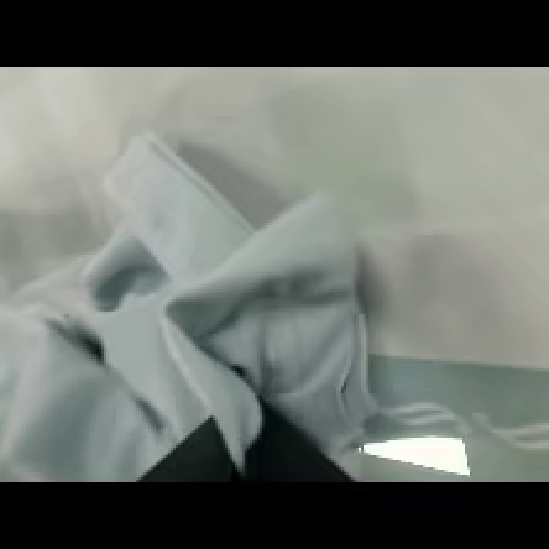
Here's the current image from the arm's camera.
> Camera-to-spot at (290, 456) range in m? Just the number.
0.14
> Camera-to-spot at (493, 411) range in m? Just the number.
0.16
> Camera-to-spot at (241, 157) range in m? Just the number.
0.19
> Camera-to-spot at (16, 246) range in m? Just the number.
0.34
> Camera-to-spot at (293, 144) range in m? Just the number.
0.17
> Camera-to-spot at (513, 191) range in m? Just the number.
0.14
> What's the distance from my viewpoint to the spot at (236, 179) in m? Just the number.
0.19
> what's the real distance the spot at (293, 144) to the spot at (513, 191)
Use m. Just the number.
0.06
